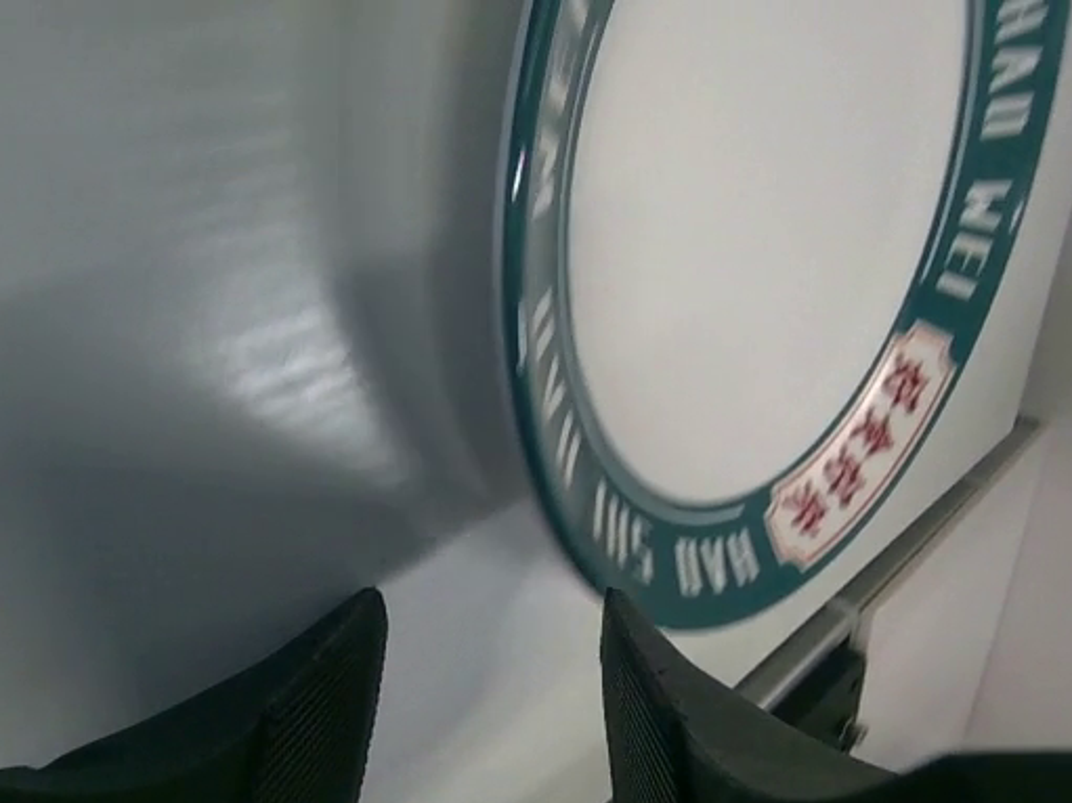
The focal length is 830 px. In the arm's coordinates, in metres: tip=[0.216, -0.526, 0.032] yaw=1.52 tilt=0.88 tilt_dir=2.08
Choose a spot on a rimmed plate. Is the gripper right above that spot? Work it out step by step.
Rimmed plate: pixel (764, 198)
Going straight down, the gripper lands at: (442, 577)
Offset right in the picture ≈ 0.088 m
Offset up in the picture ≈ 0.064 m
Picture right, in the arm's axes = (cos(yaw), sin(yaw)) = (cos(1.52), sin(1.52)) = (0.051, 0.999)
Picture up, in the arm's axes = (-sin(yaw), cos(yaw)) = (-0.999, 0.051)
Move = offset right * picture right + offset up * picture up = 0.088 * (0.051, 0.999) + 0.064 * (-0.999, 0.051) = (-0.059, 0.091) m
Goal = tip + move = (0.216, -0.526) + (-0.059, 0.091) = (0.157, -0.435) m
Length of the move = sqrt((-0.059)^2 + 0.091^2) = 0.108 m
Lined up (within 0.02 m)? 0.108 >= 0.02, so no
